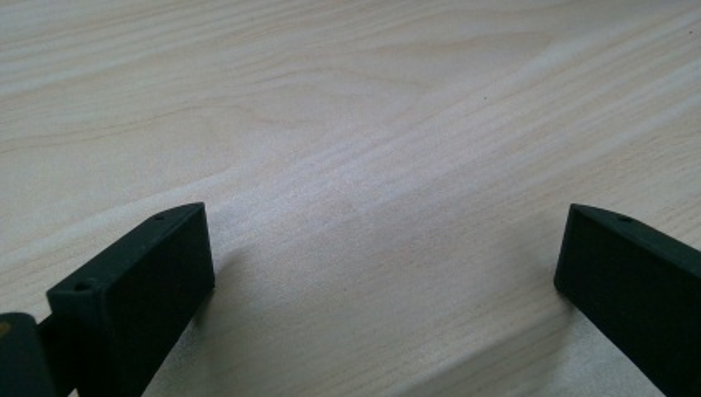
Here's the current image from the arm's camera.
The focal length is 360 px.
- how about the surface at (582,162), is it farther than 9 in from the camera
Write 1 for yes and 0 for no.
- 0
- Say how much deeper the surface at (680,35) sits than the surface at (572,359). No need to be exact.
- 3 in.
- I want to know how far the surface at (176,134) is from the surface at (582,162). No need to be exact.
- 8 in.
